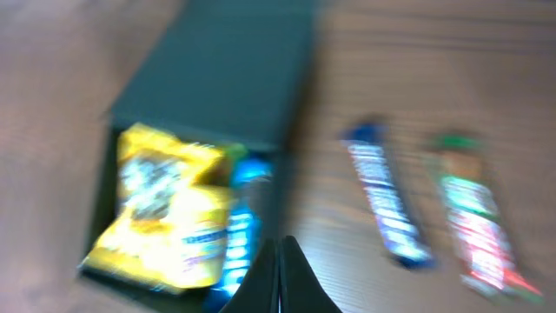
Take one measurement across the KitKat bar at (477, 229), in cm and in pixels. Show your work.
Physical span ≈ 15.0 cm
Opposite edges: (439, 136), (505, 295)
Apparent span = √((505 - 439)² + (295 - 136)²) = 172 px
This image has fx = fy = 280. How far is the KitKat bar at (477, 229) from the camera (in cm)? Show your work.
Distance = focal length · physical span / apparent span = 280 · 15.0 / 172 = 24.4 cm
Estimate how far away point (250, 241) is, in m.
0.267
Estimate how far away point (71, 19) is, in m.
0.451
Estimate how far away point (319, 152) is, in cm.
30.8
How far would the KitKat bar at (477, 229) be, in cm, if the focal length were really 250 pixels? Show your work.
Distance = focal length · physical span / apparent span = 250 · 15.0 / 172 = 21.8 cm
